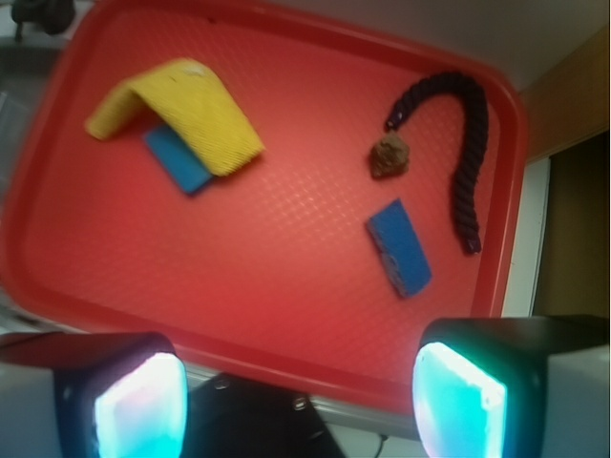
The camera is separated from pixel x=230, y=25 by 27.5 cm.
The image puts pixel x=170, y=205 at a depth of 25.7 cm.
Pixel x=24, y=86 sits 26.7 cm from the camera.
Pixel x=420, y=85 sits 26.6 cm from the camera.
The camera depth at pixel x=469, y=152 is 26.2 cm.
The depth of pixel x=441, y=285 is 26.0 cm.
